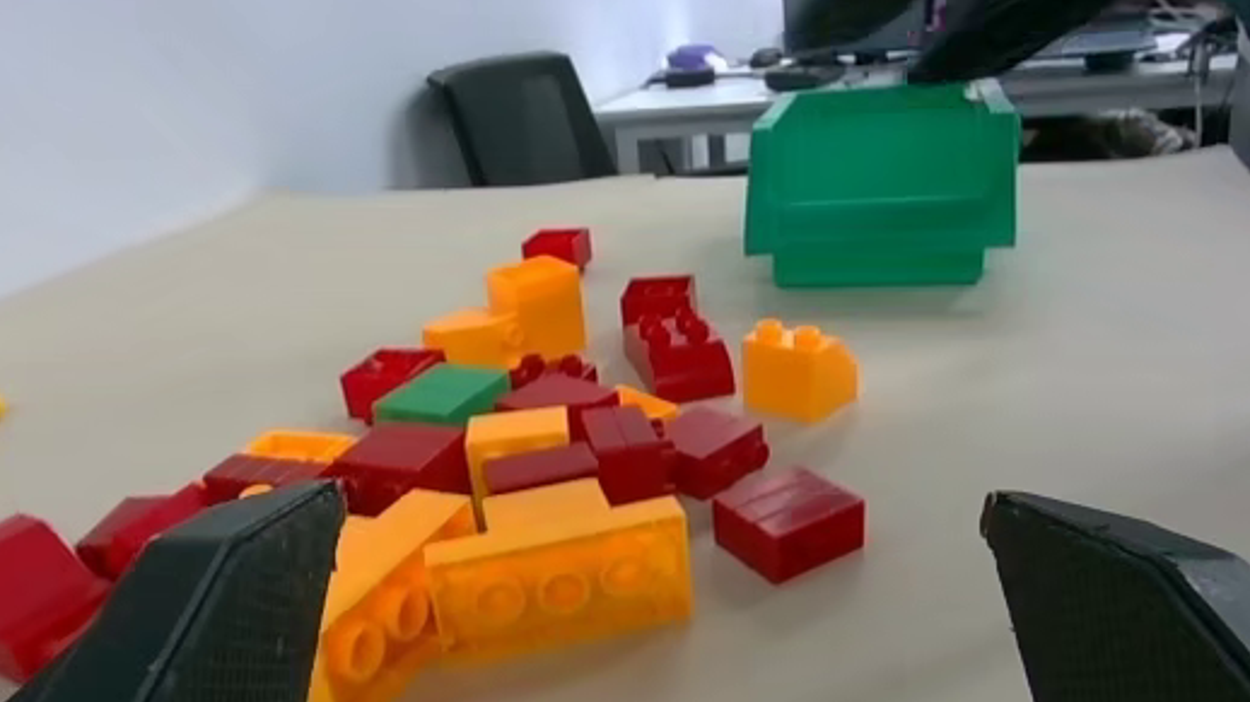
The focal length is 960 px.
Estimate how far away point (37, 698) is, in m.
0.062
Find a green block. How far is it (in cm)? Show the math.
Location: (450, 394)
Endpoints: (389, 394), (503, 394)
Size in the image = 503 − 389 = 114 px
Physical size ≈ 3.9 cm
Depth = focal length × physical size ÷ size in the image = 960 × 3.9 ÷ 114 = 32.8 cm
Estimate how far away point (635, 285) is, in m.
0.436
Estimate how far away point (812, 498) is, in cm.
25.4
